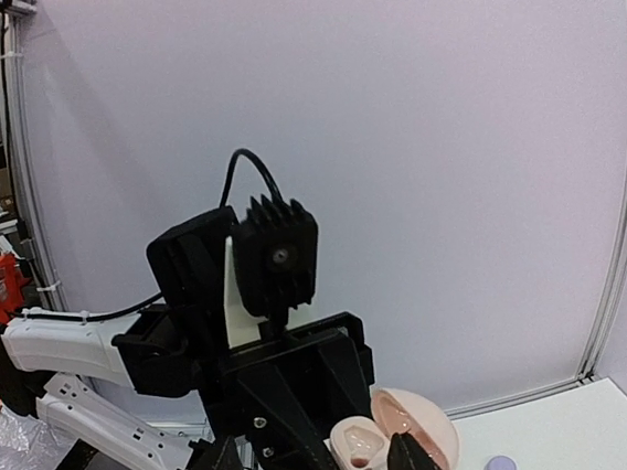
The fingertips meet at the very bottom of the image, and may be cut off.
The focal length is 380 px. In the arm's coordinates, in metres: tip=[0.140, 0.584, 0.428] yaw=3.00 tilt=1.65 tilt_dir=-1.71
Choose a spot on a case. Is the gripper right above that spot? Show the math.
Case: at (364, 454)
Where the gripper would land: below the image
Error right in the image ~ 0.017 m
Error up in the image ~ 0.022 m
Image right, in the arm's axes = (cos(yaw), sin(yaw)) = (cos(3.00), sin(3.00)) = (-0.990, 0.141)
Image up, in the arm's axes = (-sin(yaw), cos(yaw)) = (-0.141, -0.990)
Move = error right * image right + error up * image up = 0.017 * (-0.990, 0.141) + 0.022 * (-0.141, -0.990) = (-0.020, -0.019) m
Goal = tip + move = (0.140, 0.584) + (-0.020, -0.019) = (0.120, 0.565) m
Length of the move = sqrt((-0.020)**2 + (-0.019)**2) = 0.028 m
Lined up (within 0.02 m)? 0.028 >= 0.02, so no
